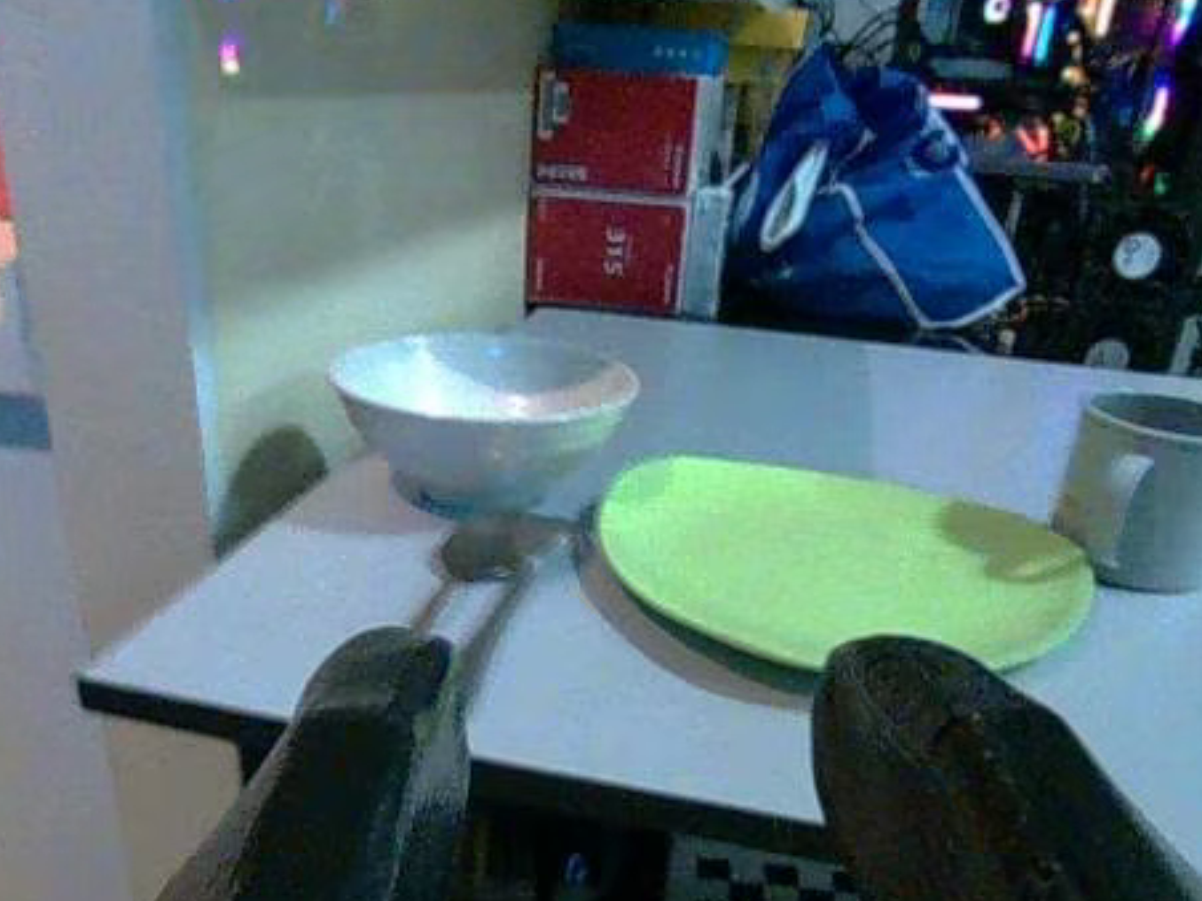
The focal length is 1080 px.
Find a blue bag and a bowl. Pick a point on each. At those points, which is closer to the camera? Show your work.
Blue bag: at (862, 224), depth ≈ 96.2 cm
Bowl: at (461, 439), depth ≈ 48.1 cm
Compare the depths: 48.1 < 96.2
Closer to the camera: bowl
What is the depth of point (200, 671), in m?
0.398
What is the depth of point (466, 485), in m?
0.506
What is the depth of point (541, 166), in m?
0.950
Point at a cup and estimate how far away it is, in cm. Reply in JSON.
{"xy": [1158, 458], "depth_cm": 46.4}
